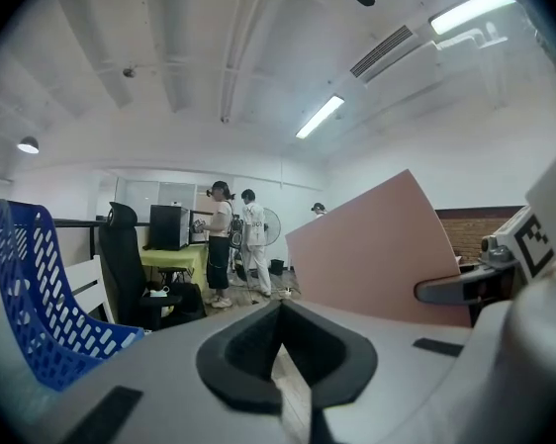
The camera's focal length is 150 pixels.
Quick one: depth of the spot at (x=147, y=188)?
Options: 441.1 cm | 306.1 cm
306.1 cm
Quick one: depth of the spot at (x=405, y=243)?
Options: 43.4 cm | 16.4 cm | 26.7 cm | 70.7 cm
16.4 cm
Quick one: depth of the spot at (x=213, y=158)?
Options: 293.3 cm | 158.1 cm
293.3 cm
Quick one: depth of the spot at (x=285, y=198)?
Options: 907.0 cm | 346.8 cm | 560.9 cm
346.8 cm
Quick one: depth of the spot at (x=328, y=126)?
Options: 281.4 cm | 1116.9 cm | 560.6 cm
281.4 cm
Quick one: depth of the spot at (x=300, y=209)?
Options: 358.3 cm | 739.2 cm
358.3 cm
